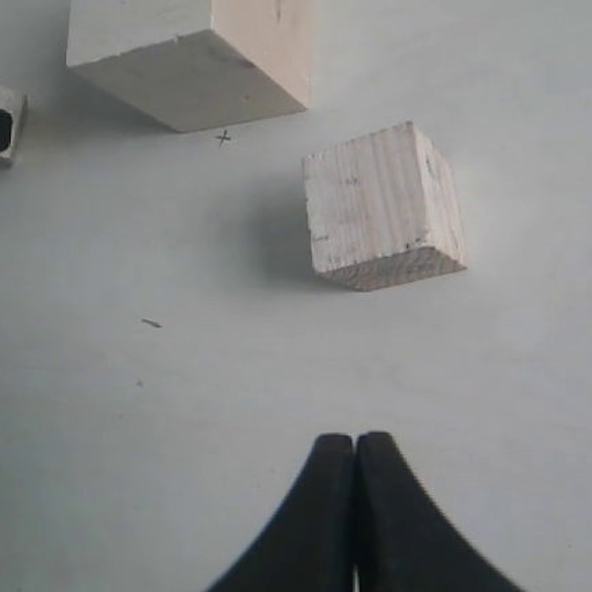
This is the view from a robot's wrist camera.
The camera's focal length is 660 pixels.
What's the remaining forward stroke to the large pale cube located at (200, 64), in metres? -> Approximately 0.207 metres.
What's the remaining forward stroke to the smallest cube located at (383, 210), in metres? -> Approximately 0.151 metres.
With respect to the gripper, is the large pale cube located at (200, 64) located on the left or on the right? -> Left.
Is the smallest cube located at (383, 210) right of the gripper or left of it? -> Right.
